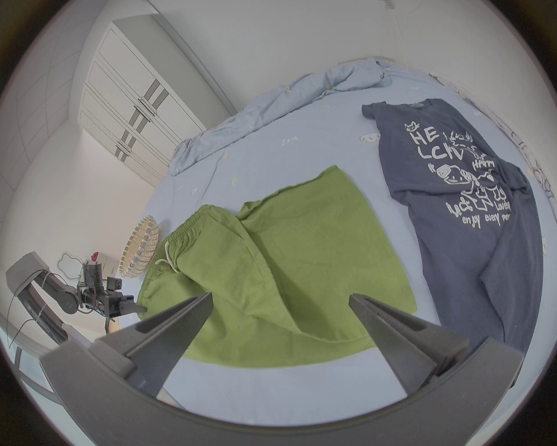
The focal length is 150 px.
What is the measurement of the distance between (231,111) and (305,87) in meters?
1.27

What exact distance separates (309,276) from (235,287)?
0.11 meters

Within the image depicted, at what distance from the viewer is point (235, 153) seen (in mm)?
538

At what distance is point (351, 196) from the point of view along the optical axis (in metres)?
0.21

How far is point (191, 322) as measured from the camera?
6.2cm

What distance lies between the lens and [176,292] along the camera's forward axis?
241mm

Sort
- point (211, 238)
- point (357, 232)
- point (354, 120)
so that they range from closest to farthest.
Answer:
point (357, 232)
point (211, 238)
point (354, 120)

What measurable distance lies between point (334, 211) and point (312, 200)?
0.05 metres

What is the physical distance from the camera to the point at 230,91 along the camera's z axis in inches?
46.71

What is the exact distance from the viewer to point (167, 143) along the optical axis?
1220 mm

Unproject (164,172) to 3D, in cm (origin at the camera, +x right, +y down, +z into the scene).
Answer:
(-145.9, -64.3, 159.6)

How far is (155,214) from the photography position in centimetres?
67.7

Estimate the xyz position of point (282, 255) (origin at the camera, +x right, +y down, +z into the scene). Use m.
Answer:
(0.007, 0.048, 0.218)

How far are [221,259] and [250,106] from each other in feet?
2.62

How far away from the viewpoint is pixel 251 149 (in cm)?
48.7

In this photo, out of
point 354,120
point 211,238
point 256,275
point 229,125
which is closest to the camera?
point 256,275

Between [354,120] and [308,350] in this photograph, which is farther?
[354,120]

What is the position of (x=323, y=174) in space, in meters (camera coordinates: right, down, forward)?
(0.082, -0.087, 0.260)

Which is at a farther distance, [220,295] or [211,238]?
[211,238]

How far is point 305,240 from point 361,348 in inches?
6.00

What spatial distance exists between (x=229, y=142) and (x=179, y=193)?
1.103 feet

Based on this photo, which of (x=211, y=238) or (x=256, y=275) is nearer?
(x=256, y=275)

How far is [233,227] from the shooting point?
278 mm
